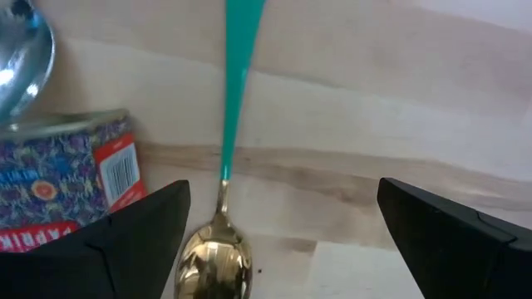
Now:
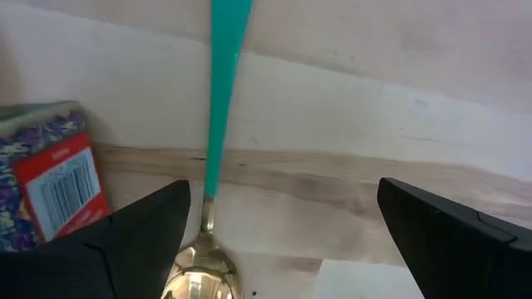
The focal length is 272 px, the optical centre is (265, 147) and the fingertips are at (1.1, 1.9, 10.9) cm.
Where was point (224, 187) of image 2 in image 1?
[235, 176]
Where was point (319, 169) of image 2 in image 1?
[311, 163]
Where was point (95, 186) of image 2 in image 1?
[136, 173]
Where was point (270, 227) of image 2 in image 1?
[273, 212]
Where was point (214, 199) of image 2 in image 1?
[228, 185]
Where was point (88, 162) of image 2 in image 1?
[132, 154]
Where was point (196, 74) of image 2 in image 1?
[214, 88]
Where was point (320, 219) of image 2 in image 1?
[313, 205]
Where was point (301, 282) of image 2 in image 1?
[299, 262]
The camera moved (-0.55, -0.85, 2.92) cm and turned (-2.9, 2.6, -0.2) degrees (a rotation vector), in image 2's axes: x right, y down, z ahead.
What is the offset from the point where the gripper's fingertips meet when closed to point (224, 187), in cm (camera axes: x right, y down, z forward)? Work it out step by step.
Same point in image 1: (235, 176)
Lens distortion: small
Without the rotation = (235, 176) rotated by (2.9, -2.6, 0.2) degrees = (223, 162)
Shift in y = 162 − 187 = -25 px
Pixels from centre = 162 − 147 = 15 px
Depth = (focal length × move down − pixels from centre × move ahead) ÷ shift = (272 × (-0.85) − 15 × 2.92) ÷ (-25) = (-231.2 − 43.8) ÷ (-25) = -275 ÷ (-25) = 11.0 cm
Right of the camera = (x − centre x) × depth ÷ focal length = (224 − 265) × 11.0 ÷ 272 = -1.7 cm
Down from the camera = (y − centre y) × depth ÷ focal length = (187 − 147) × 11.0 ÷ 272 = 1.6 cm
Offset = (right, down, depth) − fingertips = (-1.7, 1.6, 11.0) − (1.1, 1.9, 10.9) = (-2.8, -0.3, 0.1) cm
If I closed now, would that point be between the fingertips? maybe
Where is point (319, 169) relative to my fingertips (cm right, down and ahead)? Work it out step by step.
Same point in image 1: (311, 163)
Lens distortion: small
Without the rotation = (311, 163) rotated by (2.9, -2.6, 0.2) degrees = (298, 149)
Shift in x = 298 − 319 = -21 px
Pixels from centre = 298 − 265 = 33 px
Depth = (focal length × move right − pixels from centre × move ahead) ÷ shift = (272 × (-0.55) − 33 × 2.92) ÷ (-21) = (-149.6 − 96.36) ÷ (-21) = -245.96 ÷ (-21) = 11.7 cm
Right of the camera = (x − centre x) × depth ÷ focal length = (319 − 265) × 11.7 ÷ 272 = 2.3 cm
Down from the camera = (y − centre y) × depth ÷ focal length = (169 − 147) × 11.7 ÷ 272 = 0.9 cm
Offset = (right, down, depth) − fingertips = (2.3, 0.9, 11.7) − (1.1, 1.9, 10.9) = (1.2, -1.0, 0.8) cm
If I closed now, would that point be between the fingertips? maybe
